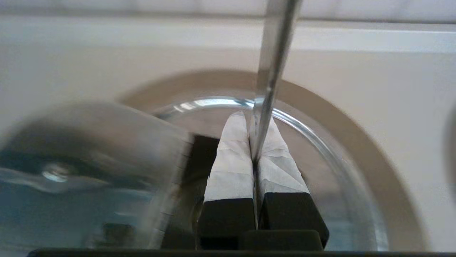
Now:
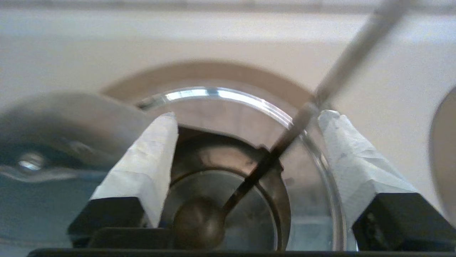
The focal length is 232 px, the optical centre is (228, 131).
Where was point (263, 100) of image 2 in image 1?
[278, 109]
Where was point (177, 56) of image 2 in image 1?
[191, 65]
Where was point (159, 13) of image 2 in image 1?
[173, 22]
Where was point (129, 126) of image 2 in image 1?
[151, 136]
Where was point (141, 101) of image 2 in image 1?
[157, 110]
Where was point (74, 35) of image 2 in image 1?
[86, 43]
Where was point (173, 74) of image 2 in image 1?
[188, 83]
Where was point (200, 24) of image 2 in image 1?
[214, 34]
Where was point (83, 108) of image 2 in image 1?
[105, 119]
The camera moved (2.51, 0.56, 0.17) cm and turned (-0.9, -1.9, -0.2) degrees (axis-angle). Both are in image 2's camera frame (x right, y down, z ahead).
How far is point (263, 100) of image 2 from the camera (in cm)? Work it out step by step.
In image 1: (278, 109)
Lens distortion: small
Corrected for the turn = (278, 109) rotated by (0.9, 1.9, 0.2) degrees = (286, 105)
Shift in x = 286 − 263 = 23 px
Pixels from centre = 286 − 228 = 58 px
Depth = (focal length × move right − pixels from centre × move ahead) ÷ shift = (232 × 2.51 − 58 × 0.17) ÷ 23 = (582.32 − 9.86) ÷ 23 = 572.46 ÷ 23 = 24.9 cm
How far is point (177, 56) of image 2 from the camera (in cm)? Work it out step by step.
In image 1: (191, 65)
Lens distortion: small
Corrected for the turn = (191, 65) rotated by (0.9, 1.9, 0.2) degrees = (199, 61)
Shift in x = 199 − 177 = 22 px
Pixels from centre = 199 − 228 = -29 px
Depth = (focal length × move right − pixels from centre × move ahead) ÷ shift = (232 × 2.51 − (-29) × 0.17) ÷ 22 = (582.32 − (-4.93)) ÷ 22 = 587.25 ÷ 22 = 26.7 cm
